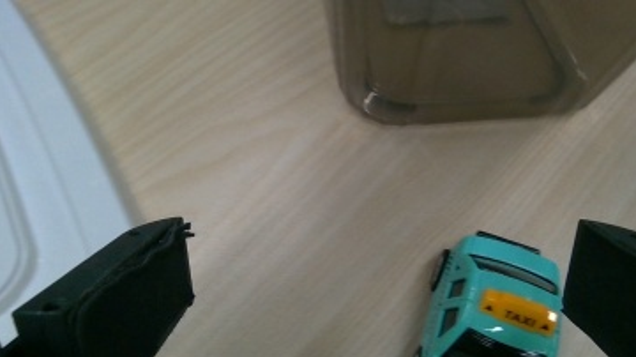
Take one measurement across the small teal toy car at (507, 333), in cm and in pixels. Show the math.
Actual span ≈ 3.8 cm
Edges: (426, 324), (557, 339)
Apparent span = sqrt((557 - 426)^2 + (339 - 324)^2) = 132 px
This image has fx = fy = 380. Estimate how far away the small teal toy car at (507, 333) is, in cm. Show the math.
Depth = focal length * actual span / apparent span = 380 * 3.8 / 132 = 10.9 cm
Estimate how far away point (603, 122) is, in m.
0.185
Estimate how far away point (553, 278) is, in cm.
12.0
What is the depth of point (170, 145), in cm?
17.5
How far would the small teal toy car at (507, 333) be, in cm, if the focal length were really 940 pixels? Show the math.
Depth = focal length * actual span / apparent span = 940 * 3.8 / 132 = 27.1 cm
